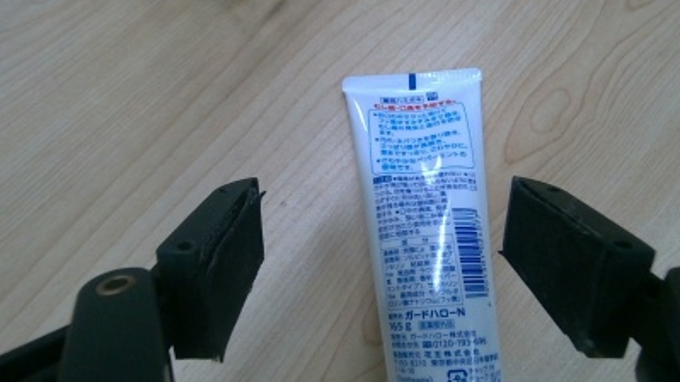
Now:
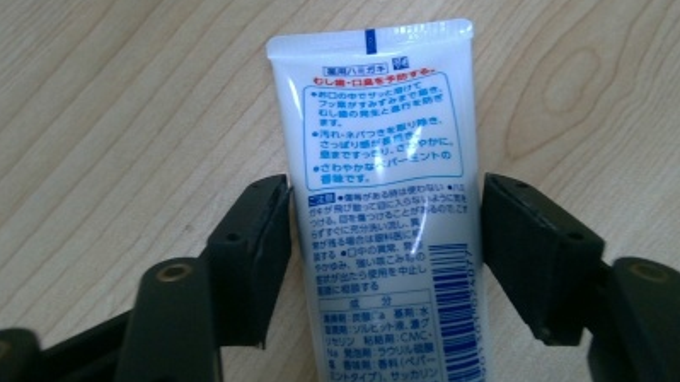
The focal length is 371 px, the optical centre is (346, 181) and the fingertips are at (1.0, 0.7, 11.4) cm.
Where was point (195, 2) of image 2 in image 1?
[292, 53]
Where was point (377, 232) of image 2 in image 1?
[418, 199]
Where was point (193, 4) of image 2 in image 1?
[291, 54]
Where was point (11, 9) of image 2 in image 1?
[172, 56]
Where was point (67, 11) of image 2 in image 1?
[208, 57]
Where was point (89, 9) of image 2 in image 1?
[222, 57]
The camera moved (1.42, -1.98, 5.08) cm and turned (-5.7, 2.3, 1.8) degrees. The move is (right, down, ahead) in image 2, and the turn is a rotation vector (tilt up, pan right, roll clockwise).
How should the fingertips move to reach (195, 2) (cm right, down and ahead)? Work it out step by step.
Match in image 1: (292, 53)
Lens distortion: small
Without the rotation = (292, 53) rotated by (5.7, -2.3, -1.8) degrees = (269, 11)
Shift in x = 269 - 195 = 74 px
Pixels from centre = 269 - 346 = -77 px
Depth = (focal length × move right - pixels from centre × move ahead) / shift = (371 × 1.42 - (-77) × 5.08) / 74 = (526.82 - (-391.16)) / 74 = 917.98 / 74 = 12.4 cm
Right of the camera = (x - centre x) × depth / focal length = (195 - 346) × 12.4 / 371 = -5.0 cm
Down from the camera = (y - centre y) × depth / focal length = (2 - 181) × 12.4 / 371 = -6.0 cm
From the fingertips = (right, down, depth) - fingertips = (-5.0, -6.0, 12.4) - (1.0, 0.7, 11.4) = (-6.0, -6.7, 1.0) cm
If I closed now, would that point be between the fingertips? no
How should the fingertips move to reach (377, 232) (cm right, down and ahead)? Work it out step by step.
Match in image 1: (418, 199)
Lens distortion: small
Without the rotation = (418, 199) rotated by (5.7, -2.3, -1.8) degrees = (403, 160)
Shift in y = 160 - 232 = -72 px
Pixels from centre = 160 - 181 = -21 px
Depth = (focal length × move down - pixels from centre × move ahead) / shift = (371 × (-1.98) - (-21) × 5.08) / (-72) = (-734.58 - (-106.68)) / (-72) = -627.9 / (-72) = 8.7 cm
Right of the camera = (x - centre x) × depth / focal length = (377 - 346) × 8.7 / 371 = 0.7 cm
Down from the camera = (y - centre y) × depth / focal length = (232 - 181) × 8.7 / 371 = 1.2 cm
From the fingertips = (right, down, depth) - fingertips = (0.7, 1.2, 8.7) - (1.0, 0.7, 11.4) = (-0.3, 0.5, -2.7) cm
If I closed now, would that point be between the fingertips? maybe
